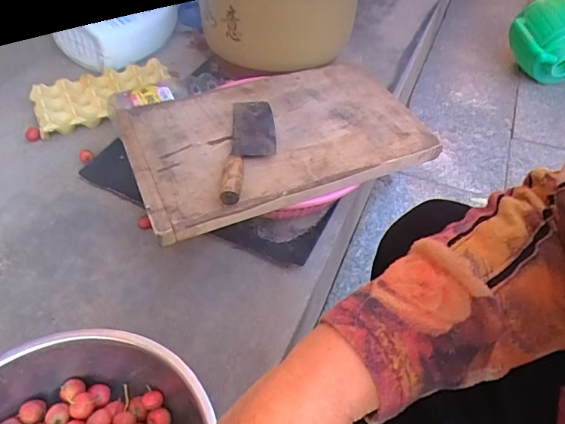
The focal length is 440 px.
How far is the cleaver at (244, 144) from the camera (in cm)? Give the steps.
Endpoints: (251, 101), (234, 204)
True span ≈ 14.7 cm
Apparent span = √((251 − 234)² + (204 − 101)²) = 104 px
Depth = focal length × true span ÷ apparent span = 440 × 14.7 ÷ 104 = 62.2 cm
